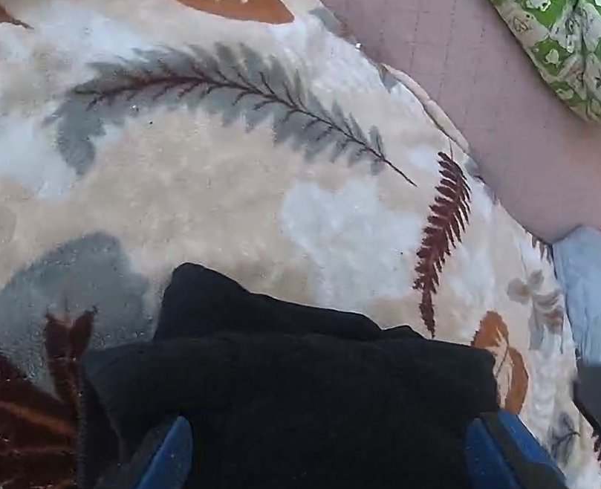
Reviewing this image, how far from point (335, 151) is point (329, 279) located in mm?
88

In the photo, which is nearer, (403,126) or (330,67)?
(330,67)

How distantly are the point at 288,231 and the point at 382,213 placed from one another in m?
0.091

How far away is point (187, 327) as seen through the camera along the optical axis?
15.2cm

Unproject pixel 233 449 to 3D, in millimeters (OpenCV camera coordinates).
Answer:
(-23, 66, 138)

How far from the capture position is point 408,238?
301mm

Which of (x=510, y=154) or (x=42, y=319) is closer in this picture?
(x=42, y=319)

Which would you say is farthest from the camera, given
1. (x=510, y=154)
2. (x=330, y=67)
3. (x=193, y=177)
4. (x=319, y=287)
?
(x=510, y=154)

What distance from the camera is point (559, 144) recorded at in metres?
0.481

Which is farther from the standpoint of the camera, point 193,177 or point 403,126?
point 403,126

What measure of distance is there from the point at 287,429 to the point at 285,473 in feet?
0.051

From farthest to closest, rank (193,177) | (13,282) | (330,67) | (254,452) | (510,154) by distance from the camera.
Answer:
(510,154)
(330,67)
(193,177)
(254,452)
(13,282)

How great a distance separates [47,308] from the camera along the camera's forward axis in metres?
0.124

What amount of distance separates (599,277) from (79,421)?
609 millimetres

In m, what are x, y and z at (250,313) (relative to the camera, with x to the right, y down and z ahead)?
(-0.018, 0.025, 0.166)

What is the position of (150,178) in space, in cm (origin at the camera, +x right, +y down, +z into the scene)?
(-5.8, -2.6, 17.1)

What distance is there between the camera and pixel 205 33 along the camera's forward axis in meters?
0.221

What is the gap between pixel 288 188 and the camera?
22.9 cm

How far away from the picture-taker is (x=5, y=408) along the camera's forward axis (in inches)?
4.02

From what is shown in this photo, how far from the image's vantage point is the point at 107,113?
0.543 ft

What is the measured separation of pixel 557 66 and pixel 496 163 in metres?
0.155

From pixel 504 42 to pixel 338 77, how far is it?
0.669 feet

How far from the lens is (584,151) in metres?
0.493
